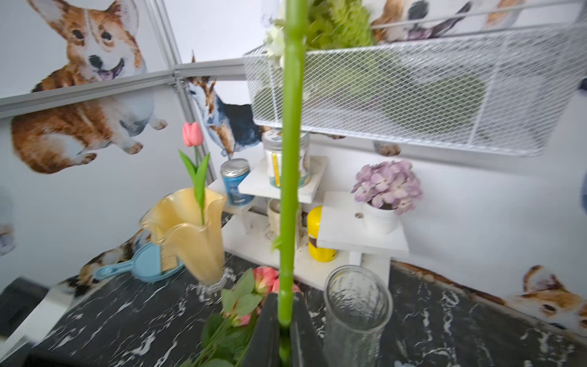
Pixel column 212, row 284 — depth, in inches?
I'd estimate 18.6 inches.
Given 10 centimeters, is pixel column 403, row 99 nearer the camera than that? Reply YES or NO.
NO.
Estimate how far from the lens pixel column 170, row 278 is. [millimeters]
About 533 millimeters.
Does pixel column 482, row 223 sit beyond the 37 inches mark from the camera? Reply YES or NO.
NO.
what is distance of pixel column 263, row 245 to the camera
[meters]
Its depth is about 0.572 meters.
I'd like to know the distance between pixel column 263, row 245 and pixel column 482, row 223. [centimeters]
Just about 47.5 centimeters.
